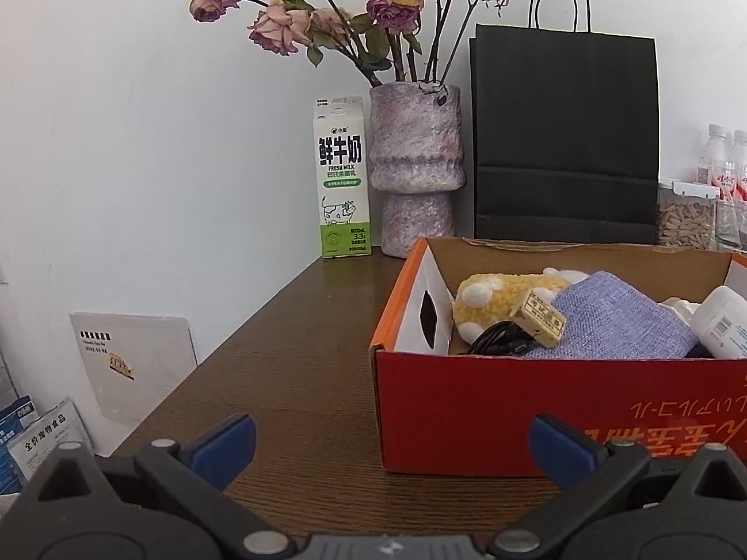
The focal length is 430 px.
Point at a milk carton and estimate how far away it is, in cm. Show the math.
Pixel: (340, 145)
Edges: (317, 178), (366, 175)
Span in the image = √((366 − 317)² + (178 − 175)²) = 49 px
Actual span ≈ 7.0 cm
Depth = focal length × actual span ÷ span in the image = 430 × 7.0 ÷ 49 = 61.4 cm
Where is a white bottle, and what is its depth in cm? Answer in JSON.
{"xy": [727, 324], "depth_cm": 20.9}
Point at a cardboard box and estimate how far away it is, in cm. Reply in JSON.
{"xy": [449, 412], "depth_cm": 18.6}
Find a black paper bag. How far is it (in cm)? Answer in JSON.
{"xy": [564, 106], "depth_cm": 48.4}
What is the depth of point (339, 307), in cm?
43.7
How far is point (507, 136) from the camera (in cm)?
51.1
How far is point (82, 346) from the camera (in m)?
0.937
